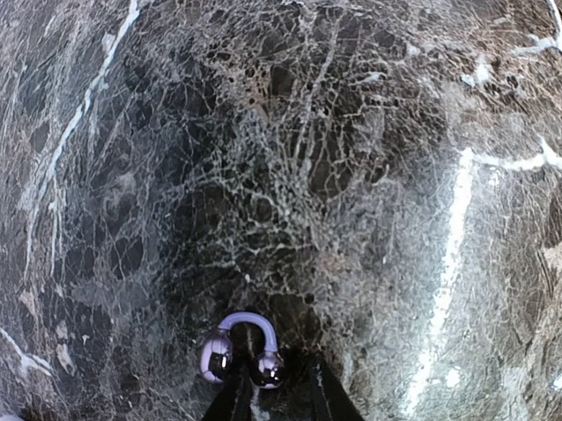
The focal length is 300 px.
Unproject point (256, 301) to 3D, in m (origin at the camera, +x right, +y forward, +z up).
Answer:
(-0.008, 0.099, -0.031)

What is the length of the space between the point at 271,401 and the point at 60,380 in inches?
4.40

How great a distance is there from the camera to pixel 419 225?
0.094m

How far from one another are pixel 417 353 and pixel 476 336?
0.024m

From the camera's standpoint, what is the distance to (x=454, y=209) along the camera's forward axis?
9.3 cm

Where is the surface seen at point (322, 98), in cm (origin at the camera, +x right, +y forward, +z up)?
(1.5, 10.0, 3.9)

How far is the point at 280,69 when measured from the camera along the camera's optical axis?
10.3 centimetres

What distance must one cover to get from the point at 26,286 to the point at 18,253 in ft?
0.060

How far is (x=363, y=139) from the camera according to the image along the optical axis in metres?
0.098

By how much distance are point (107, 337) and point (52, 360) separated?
0.158 feet

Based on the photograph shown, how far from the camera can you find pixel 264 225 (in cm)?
10.0

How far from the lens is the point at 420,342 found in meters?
0.091

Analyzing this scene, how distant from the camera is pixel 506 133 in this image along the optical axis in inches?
3.59

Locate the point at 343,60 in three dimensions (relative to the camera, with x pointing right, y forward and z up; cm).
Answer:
(2.3, 10.0, 5.5)

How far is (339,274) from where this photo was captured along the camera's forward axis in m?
0.096

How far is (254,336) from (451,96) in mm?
113

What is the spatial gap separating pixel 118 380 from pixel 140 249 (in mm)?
62

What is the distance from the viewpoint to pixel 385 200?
9.6 centimetres
